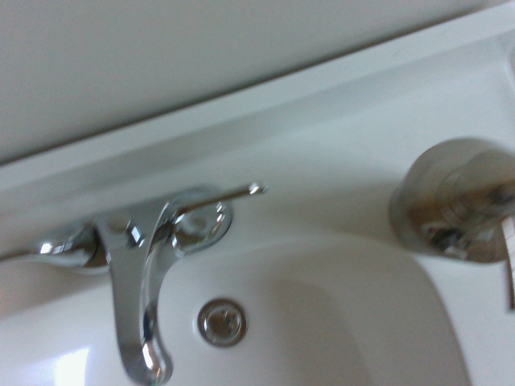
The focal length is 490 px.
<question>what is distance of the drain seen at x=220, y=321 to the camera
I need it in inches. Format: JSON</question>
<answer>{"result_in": 15.6}</answer>
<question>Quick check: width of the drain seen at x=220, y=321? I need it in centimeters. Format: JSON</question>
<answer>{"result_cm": 4.1}</answer>
